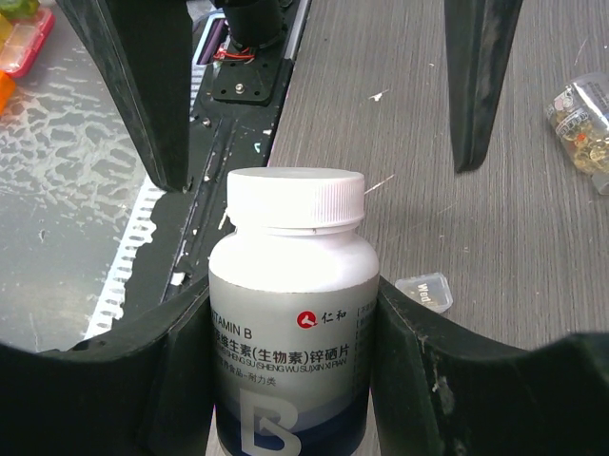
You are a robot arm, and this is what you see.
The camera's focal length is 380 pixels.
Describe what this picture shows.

A white bottle with a grey label sits between dark gripper fingers, above a grey wood-grain surface with clear containers and some black equipment nearby.

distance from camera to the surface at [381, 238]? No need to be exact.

33cm.

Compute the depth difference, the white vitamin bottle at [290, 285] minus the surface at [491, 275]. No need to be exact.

-22cm.

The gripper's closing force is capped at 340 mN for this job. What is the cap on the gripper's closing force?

The closing force is capped at 340 mN.

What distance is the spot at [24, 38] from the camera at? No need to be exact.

49cm.

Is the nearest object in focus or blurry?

Mostly in focus

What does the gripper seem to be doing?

Grasping or handling a bottle

